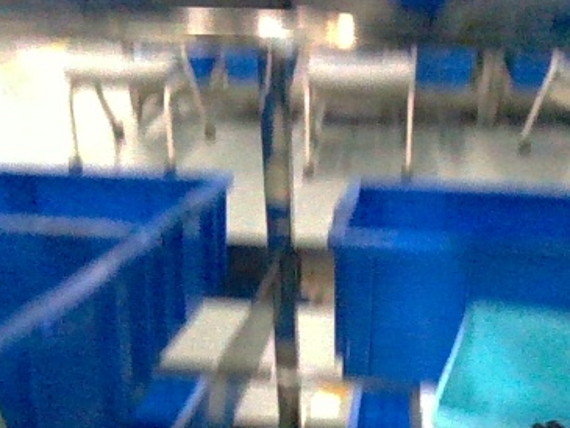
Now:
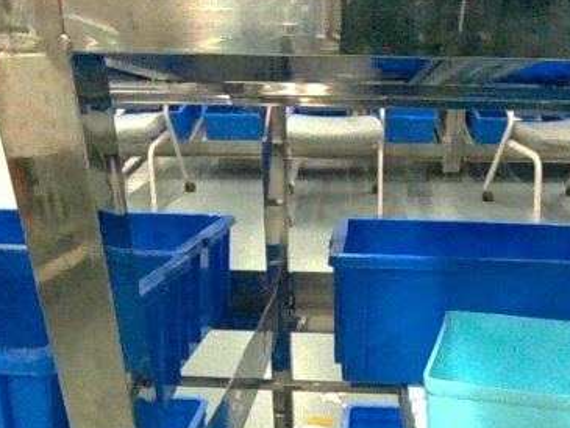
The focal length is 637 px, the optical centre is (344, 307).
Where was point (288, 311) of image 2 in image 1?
[293, 283]
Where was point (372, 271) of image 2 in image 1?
[378, 255]
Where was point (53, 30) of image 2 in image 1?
out of view
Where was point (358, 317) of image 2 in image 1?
[362, 308]
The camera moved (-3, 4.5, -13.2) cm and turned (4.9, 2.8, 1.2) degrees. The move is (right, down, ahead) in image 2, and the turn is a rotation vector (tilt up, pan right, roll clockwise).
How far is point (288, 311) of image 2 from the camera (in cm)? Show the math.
Same point in image 1: (293, 283)
Lens distortion: small
Without the rotation = (293, 283) rotated by (-4.9, -2.8, -1.2) degrees = (262, 339)
Parallax in y = 339 - 311 = 28 px
Pixels from centre = 339 - 307 = 32 px
Depth = (focal length × move down - pixels from centre × move ahead) / parallax = (637 × 4.5 - 32 × (-13.2)) / 28 = (2866.5 - (-422.4)) / 28 = 3288.9 / 28 = 117.5 cm
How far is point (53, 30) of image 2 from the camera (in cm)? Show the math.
Same point in image 1: out of view, so can't triangulate
Estimated depth ≈ 25.1 cm
